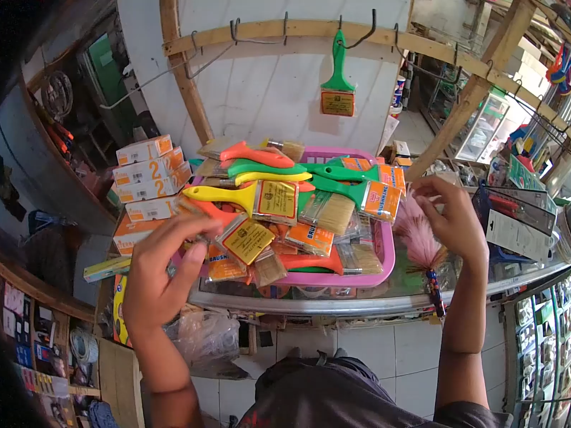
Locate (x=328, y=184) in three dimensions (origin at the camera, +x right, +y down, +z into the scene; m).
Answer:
(0.076, -0.053, 0.388)

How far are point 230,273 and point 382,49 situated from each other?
0.521 meters

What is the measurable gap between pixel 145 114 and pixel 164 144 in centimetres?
16.7

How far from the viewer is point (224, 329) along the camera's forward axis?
63.7 cm

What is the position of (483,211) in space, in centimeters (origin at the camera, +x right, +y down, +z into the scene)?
(59.4, -1.2, 46.4)

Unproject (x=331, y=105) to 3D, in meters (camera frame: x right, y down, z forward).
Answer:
(0.092, -0.235, 0.425)

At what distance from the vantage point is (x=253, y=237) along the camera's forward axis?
0.329m

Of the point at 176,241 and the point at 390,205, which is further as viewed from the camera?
the point at 390,205

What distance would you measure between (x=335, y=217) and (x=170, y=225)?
24.6cm

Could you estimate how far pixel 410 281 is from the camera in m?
0.550

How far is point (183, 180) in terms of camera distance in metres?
0.610

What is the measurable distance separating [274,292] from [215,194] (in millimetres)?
355

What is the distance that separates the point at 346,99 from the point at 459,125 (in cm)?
35.2

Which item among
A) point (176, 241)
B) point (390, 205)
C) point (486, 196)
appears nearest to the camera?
point (176, 241)

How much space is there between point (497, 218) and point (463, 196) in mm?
352

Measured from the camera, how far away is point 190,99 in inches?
18.70

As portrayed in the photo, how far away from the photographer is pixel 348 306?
426 mm

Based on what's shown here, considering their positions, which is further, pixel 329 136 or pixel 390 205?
pixel 329 136

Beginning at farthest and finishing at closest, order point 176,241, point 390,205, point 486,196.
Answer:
point 486,196 → point 390,205 → point 176,241

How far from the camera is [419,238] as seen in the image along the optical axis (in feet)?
1.472

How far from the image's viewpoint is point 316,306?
1.434ft

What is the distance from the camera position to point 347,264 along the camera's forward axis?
325 mm
